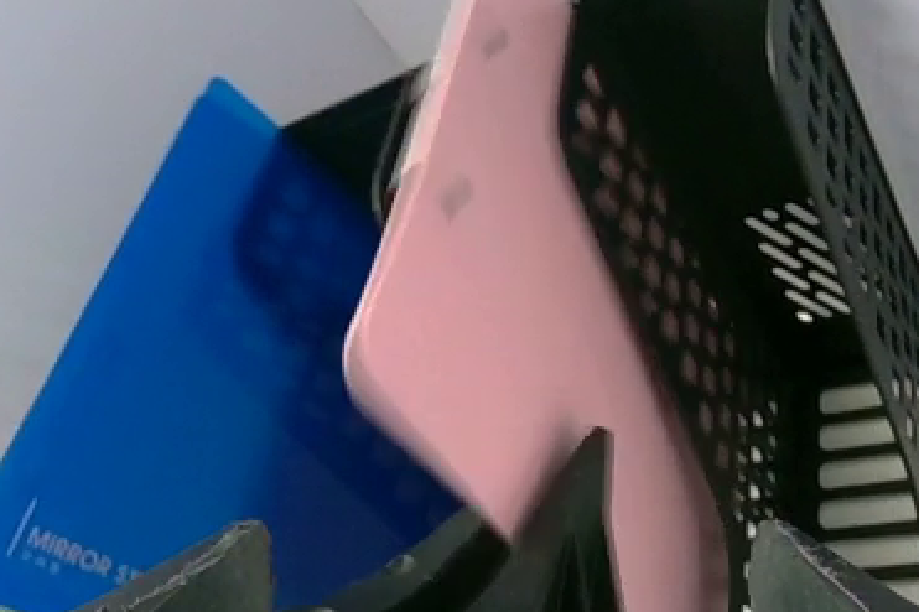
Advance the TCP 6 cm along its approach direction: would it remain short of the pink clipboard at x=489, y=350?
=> yep
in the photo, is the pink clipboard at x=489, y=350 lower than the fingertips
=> Nope.
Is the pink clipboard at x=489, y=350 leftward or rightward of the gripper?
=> That's left.
